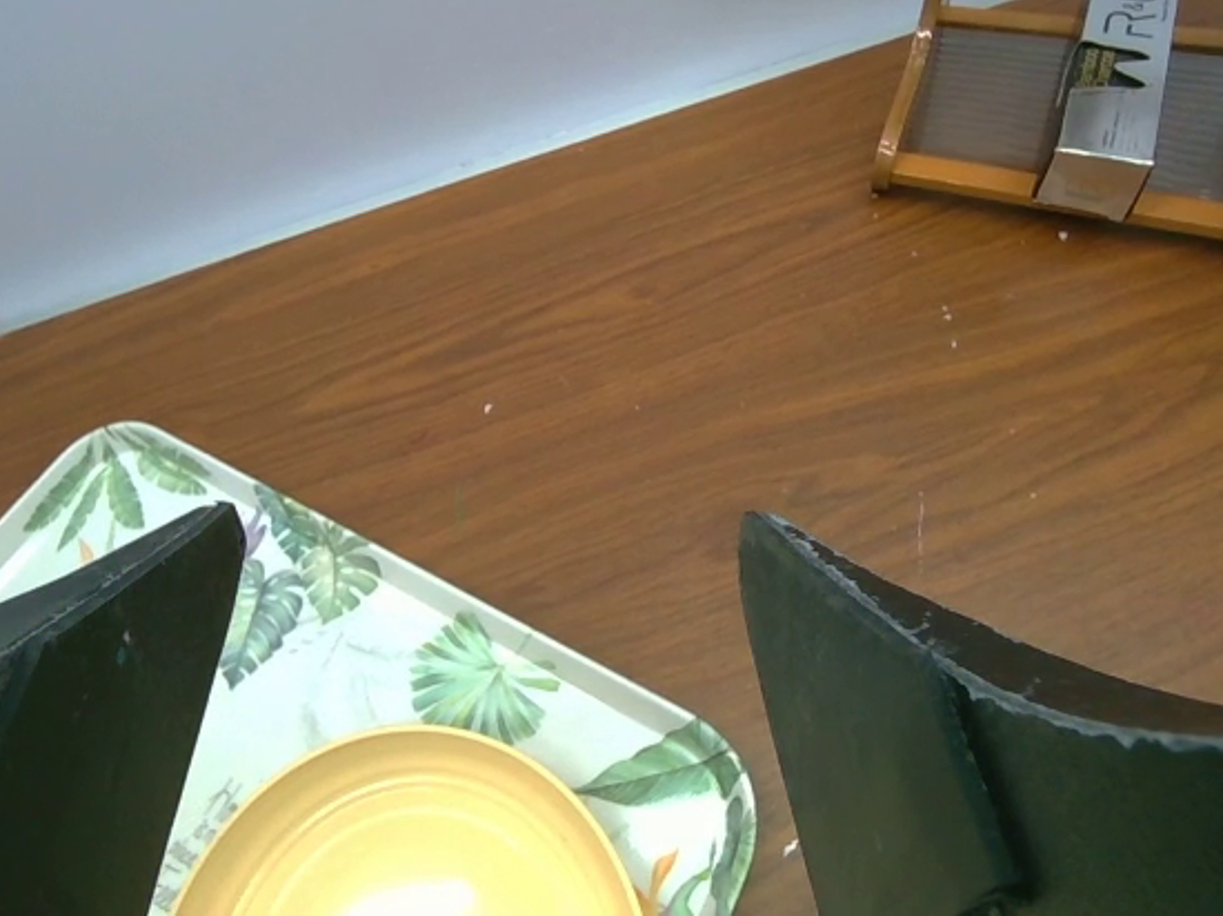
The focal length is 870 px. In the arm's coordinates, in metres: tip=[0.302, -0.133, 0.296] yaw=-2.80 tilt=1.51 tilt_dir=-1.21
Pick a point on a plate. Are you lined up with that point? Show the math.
Plate: at (434, 821)
Spot straight below the gripper: (635, 843)
Gap right in the picture ≈ -0.085 m
Gap up in the picture ≈ 0.010 m
Picture right, in the arm's axes = (cos(yaw), sin(yaw)) = (cos(-2.80), sin(-2.80)) = (-0.942, -0.335)
Picture up, in the arm's axes = (-sin(yaw), cos(yaw)) = (0.335, -0.942)
Move = gap right × picture right + gap up × picture up = -0.085 × (-0.942, -0.335) + 0.010 × (0.335, -0.942) = (0.083, 0.019) m
Goal = tip + move = (0.302, -0.133) + (0.083, 0.019) = (0.385, -0.114) m
Length of the move = √(0.083² + 0.019²) = 0.085 m
Lined up (within 0.02 m)? 0.085 ≥ 0.02, so no
